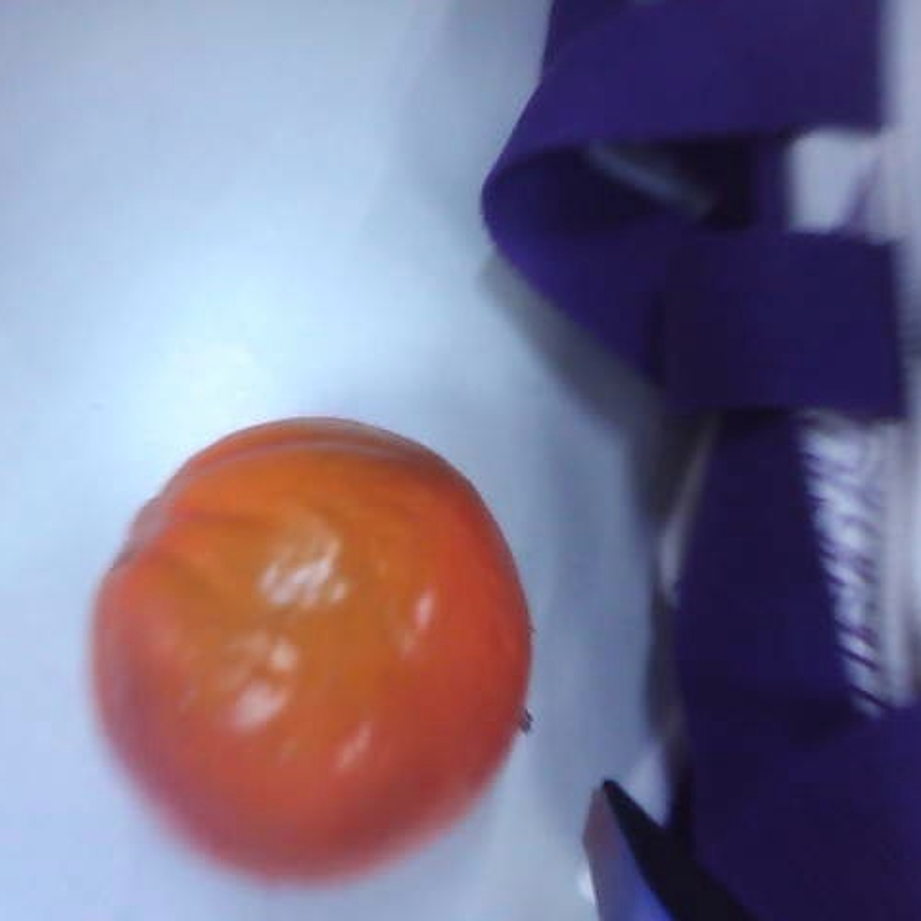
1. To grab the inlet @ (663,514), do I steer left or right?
I can't find the inlet in this picture.
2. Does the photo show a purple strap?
yes
